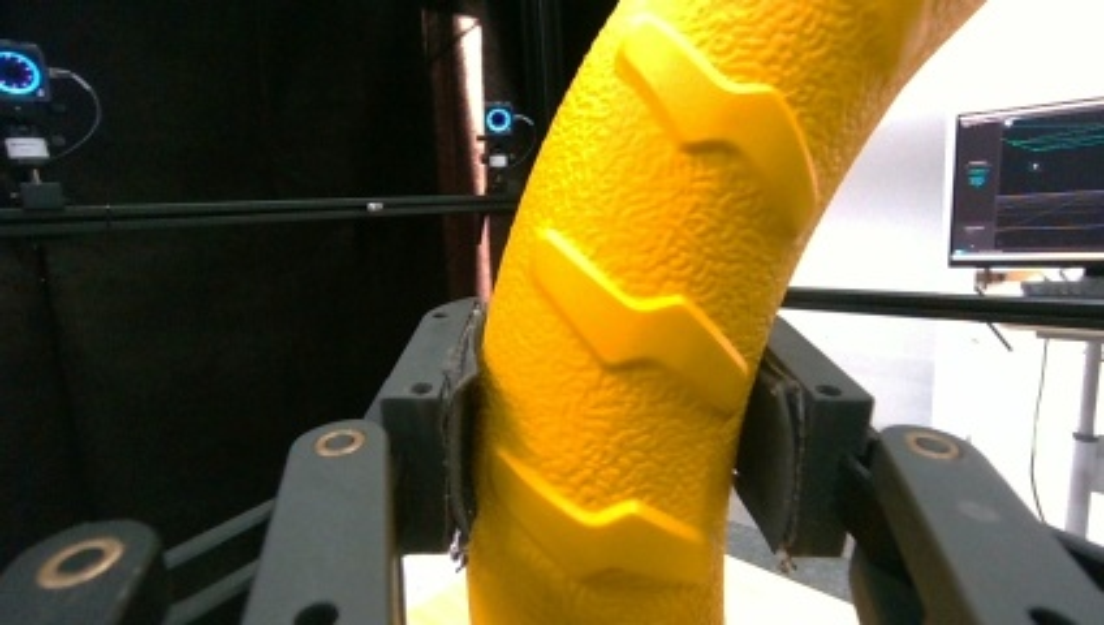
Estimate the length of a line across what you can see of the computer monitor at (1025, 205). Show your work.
Real size: about 34.7 cm
Edge pixels: (1025, 108), (1025, 264)
Size in the image = 264 - 108 = 156 px
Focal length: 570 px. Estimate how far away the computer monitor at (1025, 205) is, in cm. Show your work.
Depth = focal length * real size / size in the image = 570 * 34.7 / 156 = 126.8 cm
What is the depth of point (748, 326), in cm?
6.8
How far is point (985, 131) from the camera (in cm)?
128.9
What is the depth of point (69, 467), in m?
0.91
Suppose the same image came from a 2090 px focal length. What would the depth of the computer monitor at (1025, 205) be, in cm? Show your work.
Depth = focal length * real size / size in the image = 2090 * 34.7 / 156 = 464.9 cm
